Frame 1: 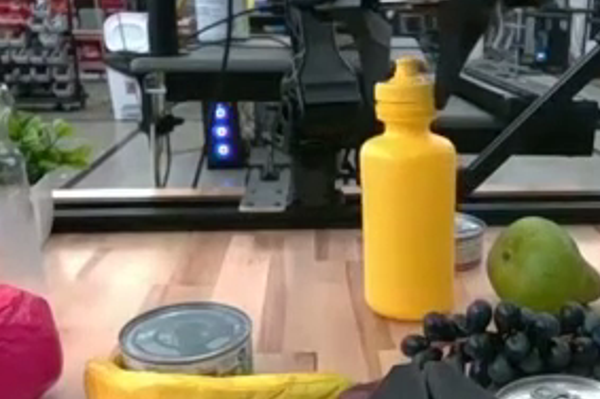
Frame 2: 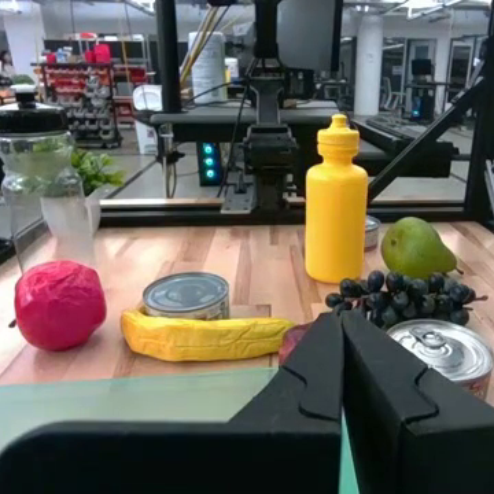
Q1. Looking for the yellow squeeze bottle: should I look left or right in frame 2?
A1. right

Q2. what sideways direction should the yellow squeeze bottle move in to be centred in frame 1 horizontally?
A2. left

